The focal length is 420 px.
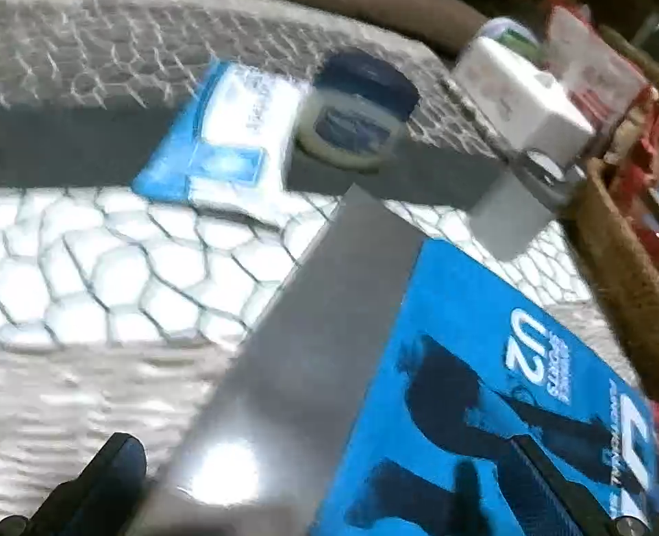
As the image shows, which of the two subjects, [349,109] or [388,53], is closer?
[349,109]

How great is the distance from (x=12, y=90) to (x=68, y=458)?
26.4 centimetres

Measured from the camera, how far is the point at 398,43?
57.7 cm

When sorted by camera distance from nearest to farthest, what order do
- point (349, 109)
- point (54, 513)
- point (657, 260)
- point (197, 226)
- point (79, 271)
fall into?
point (54, 513) → point (79, 271) → point (197, 226) → point (349, 109) → point (657, 260)

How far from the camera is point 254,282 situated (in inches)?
8.17

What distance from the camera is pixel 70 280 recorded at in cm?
16.5

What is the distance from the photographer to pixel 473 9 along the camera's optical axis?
133.0 cm

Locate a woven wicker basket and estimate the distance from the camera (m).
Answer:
(639, 284), 0.305 m

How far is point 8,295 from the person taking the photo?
147 mm

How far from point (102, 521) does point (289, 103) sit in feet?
0.881

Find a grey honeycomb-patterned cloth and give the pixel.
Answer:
(105,257)

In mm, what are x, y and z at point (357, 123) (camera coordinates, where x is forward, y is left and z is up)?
(278, -19, 99)

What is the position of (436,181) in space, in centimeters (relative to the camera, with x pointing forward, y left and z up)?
(34.6, -9.0, 7.5)

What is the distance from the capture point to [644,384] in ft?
1.055

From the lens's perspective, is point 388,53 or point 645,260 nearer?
point 645,260

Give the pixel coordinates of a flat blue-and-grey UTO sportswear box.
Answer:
(392,422)

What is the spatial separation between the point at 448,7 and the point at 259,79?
117.2cm

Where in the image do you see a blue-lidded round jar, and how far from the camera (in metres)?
(359, 114), 0.274 metres

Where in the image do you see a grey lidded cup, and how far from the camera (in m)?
[516, 203], 0.293 m

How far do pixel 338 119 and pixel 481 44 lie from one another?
331 millimetres

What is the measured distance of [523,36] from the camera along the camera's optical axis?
1.687 feet

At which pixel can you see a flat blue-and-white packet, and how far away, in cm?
[227,142], 24.1 cm

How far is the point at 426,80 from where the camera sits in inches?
20.15
